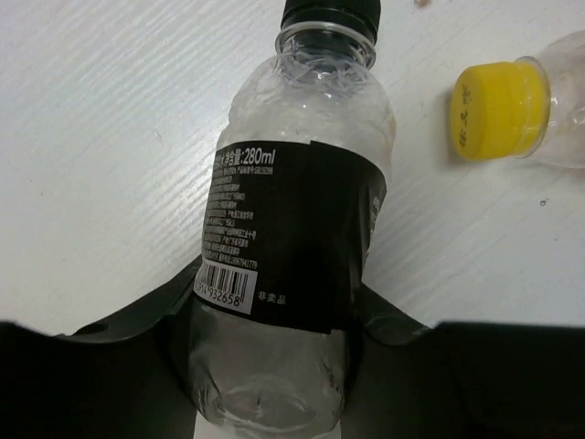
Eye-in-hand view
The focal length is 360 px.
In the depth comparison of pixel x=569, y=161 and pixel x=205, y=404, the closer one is pixel x=205, y=404.
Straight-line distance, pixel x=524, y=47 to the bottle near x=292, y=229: 13.1 centimeters.
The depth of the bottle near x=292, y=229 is 8.5 centimeters.
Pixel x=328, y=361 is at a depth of 8.6 centimeters.
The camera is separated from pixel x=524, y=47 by 14.2 centimeters.
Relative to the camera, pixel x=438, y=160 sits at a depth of 14.7 centimeters.
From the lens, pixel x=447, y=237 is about 15.1 centimeters away.
